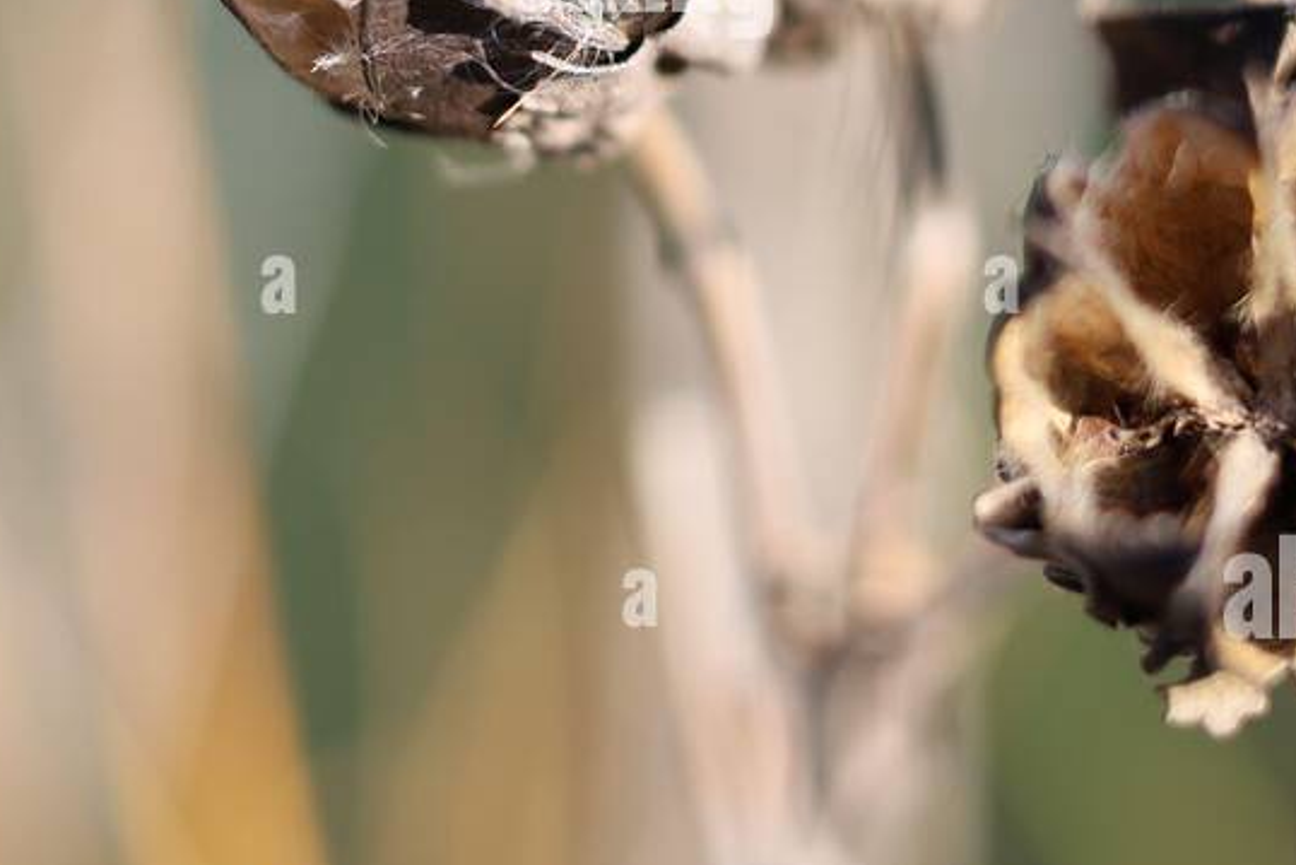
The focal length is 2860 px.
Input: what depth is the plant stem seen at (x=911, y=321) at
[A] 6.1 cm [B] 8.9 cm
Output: [A] 6.1 cm
